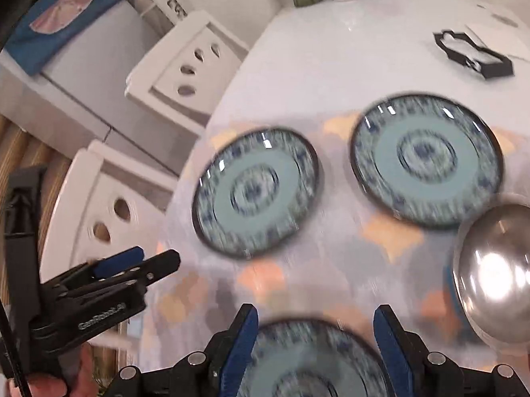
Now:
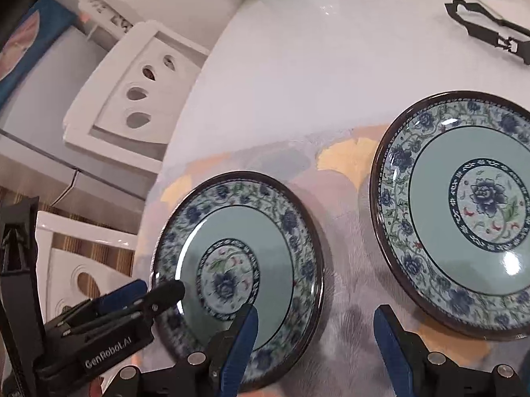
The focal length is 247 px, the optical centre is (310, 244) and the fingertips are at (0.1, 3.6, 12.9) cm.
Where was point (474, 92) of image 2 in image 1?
[426, 93]
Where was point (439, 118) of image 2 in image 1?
[399, 107]
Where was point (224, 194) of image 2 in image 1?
[257, 140]
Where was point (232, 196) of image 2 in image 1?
[263, 141]
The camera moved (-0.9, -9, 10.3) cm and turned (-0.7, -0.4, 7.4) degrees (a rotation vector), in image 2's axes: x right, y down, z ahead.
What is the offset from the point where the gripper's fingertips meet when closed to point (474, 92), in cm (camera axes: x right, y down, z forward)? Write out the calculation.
Same point in image 1: (426, 93)
Lens distortion: too large to triangulate
Estimated depth ≈ 13.4 cm
Right of the camera ≈ 12.9 cm
Down from the camera ≈ -12.0 cm
From the fingertips = (right, down, depth) - fingertips = (12.9, -12.0, 13.4) - (0.1, 3.6, 12.9) = (12.8, -15.6, 0.5) cm
If I closed now, would that point be between the fingertips? no
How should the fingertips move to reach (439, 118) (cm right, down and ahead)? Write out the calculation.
Same point in image 1: (399, 107)
Lens distortion: too large to triangulate
Estimated depth ≈ 15.0 cm
Right of the camera ≈ 9.7 cm
Down from the camera ≈ -9.5 cm
From the fingertips = (right, down, depth) - fingertips = (9.7, -9.5, 15.0) - (0.1, 3.6, 12.9) = (9.6, -13.1, 2.1) cm
If I closed now, would that point be between the fingertips? no
